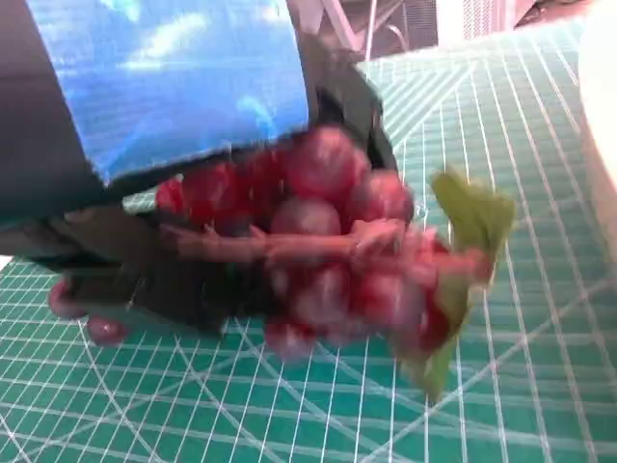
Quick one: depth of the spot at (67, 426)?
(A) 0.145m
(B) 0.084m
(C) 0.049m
A

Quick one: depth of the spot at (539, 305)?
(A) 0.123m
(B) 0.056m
A

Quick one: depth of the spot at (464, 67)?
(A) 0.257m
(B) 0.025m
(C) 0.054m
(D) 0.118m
A

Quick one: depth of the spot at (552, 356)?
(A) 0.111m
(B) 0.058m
A

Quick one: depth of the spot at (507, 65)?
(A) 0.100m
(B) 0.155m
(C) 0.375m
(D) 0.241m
D

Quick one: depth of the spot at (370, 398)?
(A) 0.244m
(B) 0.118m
B

